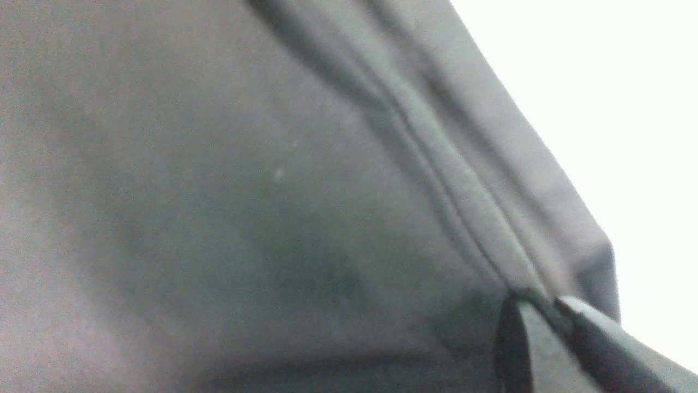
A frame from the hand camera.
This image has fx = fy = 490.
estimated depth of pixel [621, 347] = 8.9 cm.
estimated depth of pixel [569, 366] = 8.4 cm.
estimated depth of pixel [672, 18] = 22.5 cm.
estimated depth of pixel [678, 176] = 21.7 cm.
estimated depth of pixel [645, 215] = 21.2 cm.
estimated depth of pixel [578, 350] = 8.9 cm.
